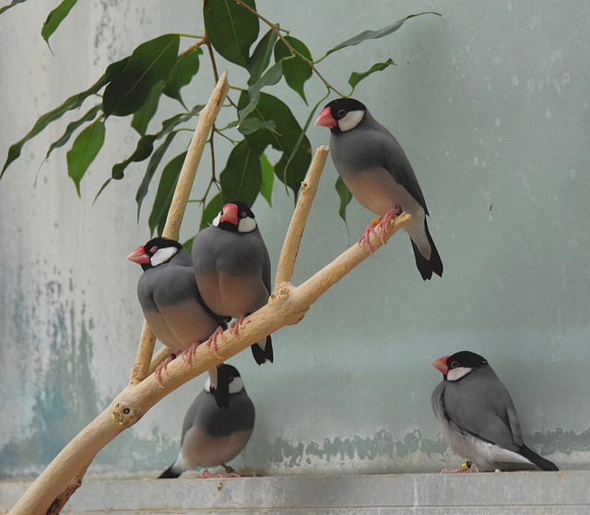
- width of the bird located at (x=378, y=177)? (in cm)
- About 4.4 cm across.
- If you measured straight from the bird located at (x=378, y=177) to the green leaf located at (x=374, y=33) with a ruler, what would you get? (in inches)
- 5.3 in
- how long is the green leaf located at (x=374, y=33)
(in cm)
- 9.5 cm or so.
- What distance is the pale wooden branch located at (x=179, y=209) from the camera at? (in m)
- Depth: 0.796 m.
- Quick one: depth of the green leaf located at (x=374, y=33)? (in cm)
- Its depth is about 83.2 cm.
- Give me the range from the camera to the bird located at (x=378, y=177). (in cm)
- About 75.5 cm from the camera.
